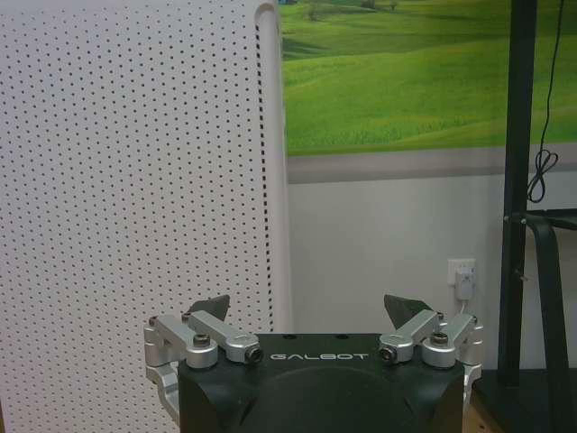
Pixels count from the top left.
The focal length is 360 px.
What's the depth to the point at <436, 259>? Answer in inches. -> 43.4 in
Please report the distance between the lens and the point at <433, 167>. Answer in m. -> 1.064 m
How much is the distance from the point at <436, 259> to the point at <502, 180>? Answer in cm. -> 30.3 cm
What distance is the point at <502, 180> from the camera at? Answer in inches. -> 41.6 in
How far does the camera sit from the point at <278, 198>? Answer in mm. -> 602 mm
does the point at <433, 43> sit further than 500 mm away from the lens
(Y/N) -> Y
